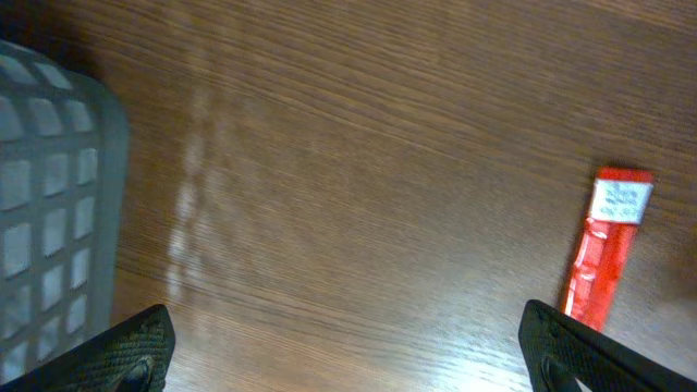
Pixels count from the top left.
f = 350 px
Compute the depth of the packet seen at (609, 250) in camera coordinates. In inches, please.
~9.2 in
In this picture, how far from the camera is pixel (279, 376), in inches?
~11.7 in
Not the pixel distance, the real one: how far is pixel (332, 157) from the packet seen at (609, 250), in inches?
~7.7 in
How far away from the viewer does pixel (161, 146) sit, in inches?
~10.1 in
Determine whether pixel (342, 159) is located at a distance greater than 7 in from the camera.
Yes
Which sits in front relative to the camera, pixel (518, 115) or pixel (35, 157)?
Pixel (35, 157)
